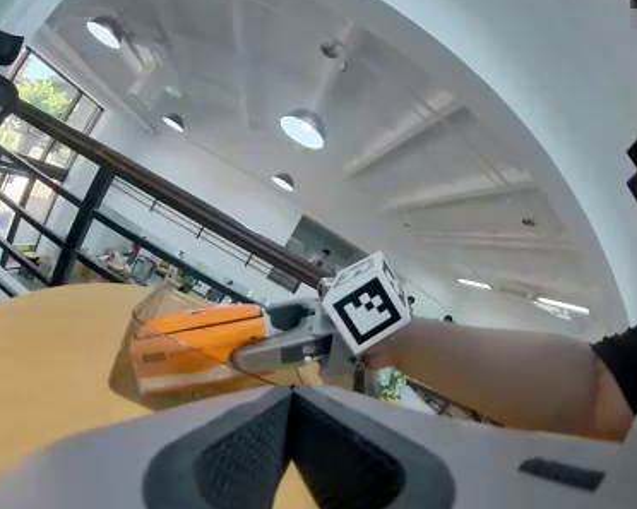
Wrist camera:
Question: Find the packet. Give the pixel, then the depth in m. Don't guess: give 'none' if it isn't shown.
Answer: (194, 331), 0.24 metres

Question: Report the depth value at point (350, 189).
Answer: Roughly 5.40 metres.

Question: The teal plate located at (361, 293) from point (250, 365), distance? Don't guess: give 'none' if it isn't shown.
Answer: none

